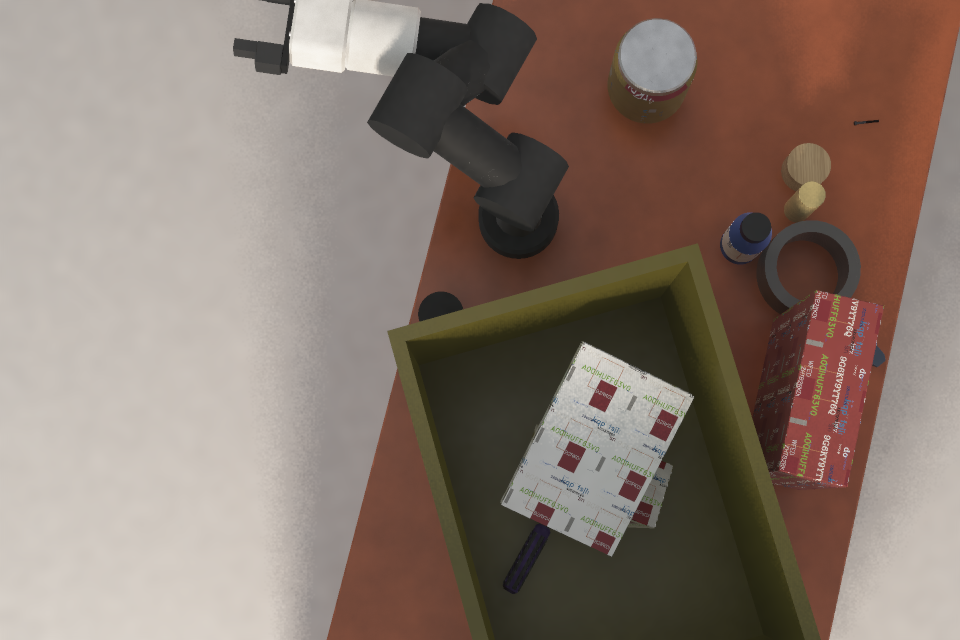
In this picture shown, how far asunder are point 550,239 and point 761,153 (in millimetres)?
257

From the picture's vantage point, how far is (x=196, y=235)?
2169 millimetres

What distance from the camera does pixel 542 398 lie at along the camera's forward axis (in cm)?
149.0

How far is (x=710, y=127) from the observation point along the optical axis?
153.2cm

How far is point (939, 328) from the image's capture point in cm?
213.6

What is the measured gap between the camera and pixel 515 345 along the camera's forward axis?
1498mm

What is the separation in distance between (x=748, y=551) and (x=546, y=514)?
0.21 m

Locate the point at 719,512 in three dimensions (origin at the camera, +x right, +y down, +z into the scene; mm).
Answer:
(254, 204, 1472)

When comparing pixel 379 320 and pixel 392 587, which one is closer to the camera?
pixel 392 587

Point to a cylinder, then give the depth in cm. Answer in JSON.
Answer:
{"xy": [804, 201], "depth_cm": 144.2}

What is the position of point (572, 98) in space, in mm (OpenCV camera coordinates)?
(103, -245, 1538)

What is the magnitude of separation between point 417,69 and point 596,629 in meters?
0.61

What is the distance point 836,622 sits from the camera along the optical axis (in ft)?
6.82

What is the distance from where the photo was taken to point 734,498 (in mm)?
1398

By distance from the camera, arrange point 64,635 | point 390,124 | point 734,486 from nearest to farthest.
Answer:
point 390,124 → point 734,486 → point 64,635

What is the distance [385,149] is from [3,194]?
60.5cm

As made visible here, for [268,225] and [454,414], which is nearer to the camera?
[454,414]

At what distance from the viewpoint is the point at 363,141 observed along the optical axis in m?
2.19
